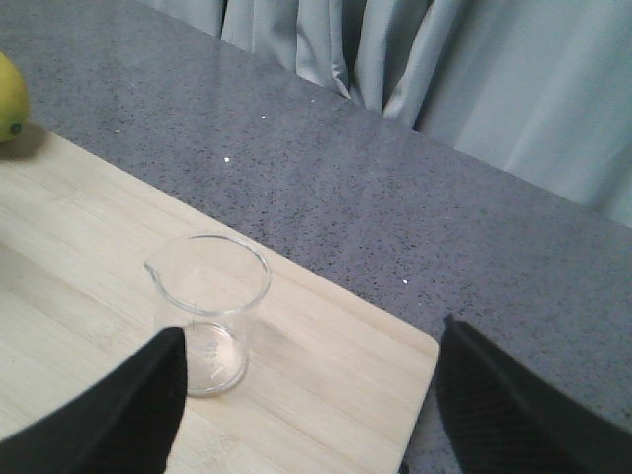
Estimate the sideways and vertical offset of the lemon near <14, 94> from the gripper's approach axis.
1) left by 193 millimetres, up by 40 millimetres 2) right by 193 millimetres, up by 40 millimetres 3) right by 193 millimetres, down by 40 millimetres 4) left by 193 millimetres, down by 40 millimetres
1) left by 193 millimetres, up by 40 millimetres
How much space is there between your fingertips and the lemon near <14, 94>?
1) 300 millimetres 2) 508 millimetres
1) 300 millimetres
